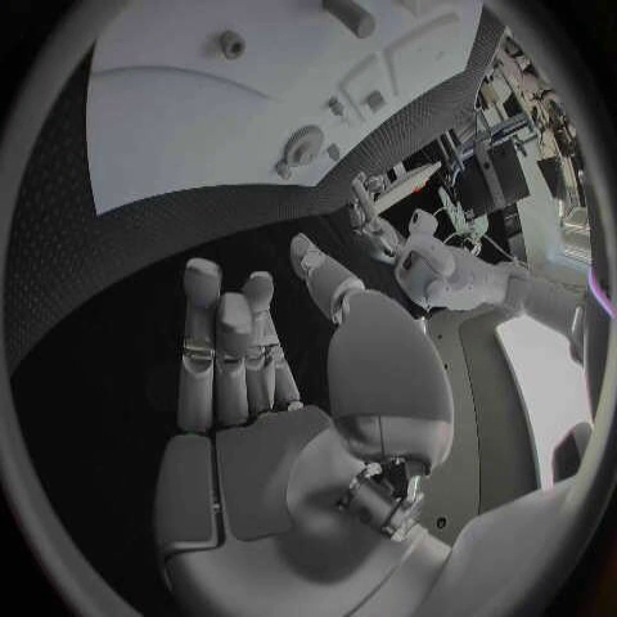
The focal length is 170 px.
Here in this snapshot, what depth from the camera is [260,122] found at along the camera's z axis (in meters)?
0.133

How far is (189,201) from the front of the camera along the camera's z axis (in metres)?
0.170

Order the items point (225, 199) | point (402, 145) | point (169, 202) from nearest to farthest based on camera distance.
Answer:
point (169, 202)
point (225, 199)
point (402, 145)

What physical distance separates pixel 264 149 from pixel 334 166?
0.718 feet

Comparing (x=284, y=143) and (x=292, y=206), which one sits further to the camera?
(x=292, y=206)

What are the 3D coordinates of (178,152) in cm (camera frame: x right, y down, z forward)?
(-11.1, -10.9, 10.2)

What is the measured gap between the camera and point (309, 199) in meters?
0.437

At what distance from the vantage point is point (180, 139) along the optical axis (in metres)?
0.094

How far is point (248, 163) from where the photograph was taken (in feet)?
0.589

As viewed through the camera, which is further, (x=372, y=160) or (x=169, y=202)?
(x=372, y=160)

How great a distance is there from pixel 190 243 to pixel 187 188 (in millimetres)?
121

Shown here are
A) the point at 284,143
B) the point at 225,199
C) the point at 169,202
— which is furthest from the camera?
the point at 225,199

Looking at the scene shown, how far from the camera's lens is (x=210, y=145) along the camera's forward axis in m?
0.121

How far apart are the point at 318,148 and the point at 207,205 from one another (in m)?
0.168

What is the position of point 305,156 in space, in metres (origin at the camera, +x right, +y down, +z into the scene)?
(0.001, -0.166, 0.202)

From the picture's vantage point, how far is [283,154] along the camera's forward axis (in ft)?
0.665

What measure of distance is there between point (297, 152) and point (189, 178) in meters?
0.138

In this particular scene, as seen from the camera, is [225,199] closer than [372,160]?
Yes

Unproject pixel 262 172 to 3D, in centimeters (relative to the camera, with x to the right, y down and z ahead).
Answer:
(-5.9, -15.4, 21.3)

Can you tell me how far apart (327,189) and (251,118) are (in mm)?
353

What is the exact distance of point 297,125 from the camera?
0.162 m

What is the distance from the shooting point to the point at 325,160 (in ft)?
0.912

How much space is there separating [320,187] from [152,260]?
38.6 centimetres
